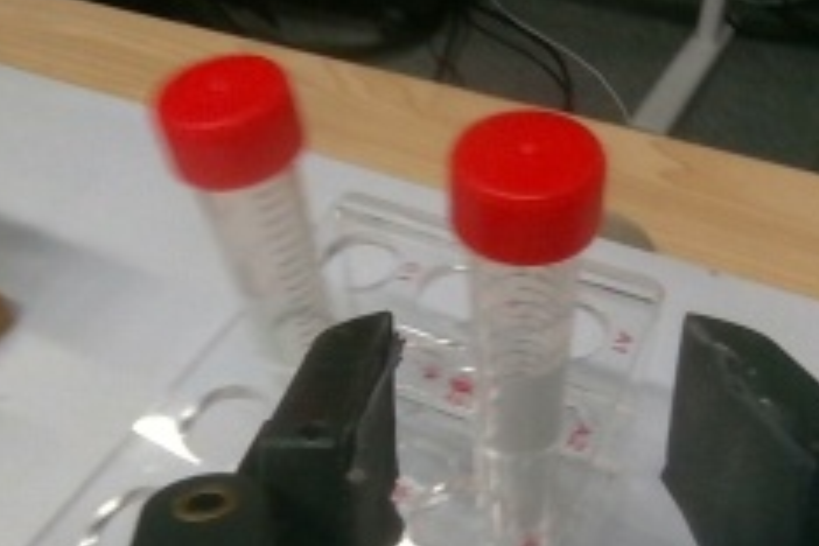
**Question:** open gripper how much for the red cap at x=526, y=152?
**Answer:** 0.7 in

**Question:** Distance of the red cap at x=526, y=152 from the lens?
(A) 1.0 in
(B) 0.5 in
(C) 3.8 in
(D) 2.0 in
**Answer:** C

